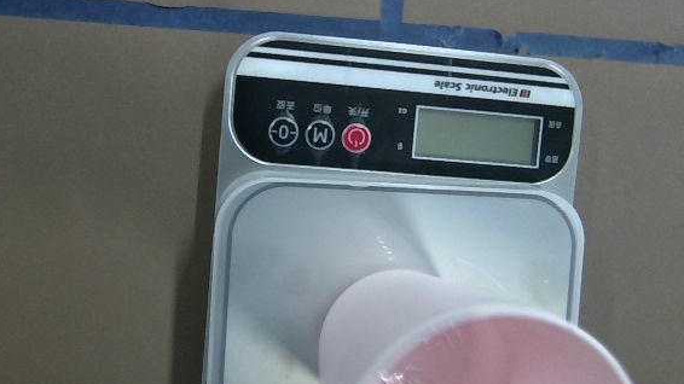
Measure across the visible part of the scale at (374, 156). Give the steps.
True size ≈ 14.4 cm
Edge pixels: (214, 234), (582, 262)
Size in pixels = √((582 - 214)² + (262 - 234)²) = 369 px
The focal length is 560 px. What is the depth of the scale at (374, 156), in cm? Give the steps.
Distance from the camera = focal length · true size / size in pixels = 560 · 14.4 / 369 = 21.9 cm
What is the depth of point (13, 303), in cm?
23.0
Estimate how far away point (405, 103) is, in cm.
22.4
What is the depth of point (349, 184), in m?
0.207
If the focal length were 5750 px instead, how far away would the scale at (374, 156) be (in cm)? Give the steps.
Distance from the camera = focal length · true size / size in pixels = 5750 · 14.4 / 369 = 224.4 cm
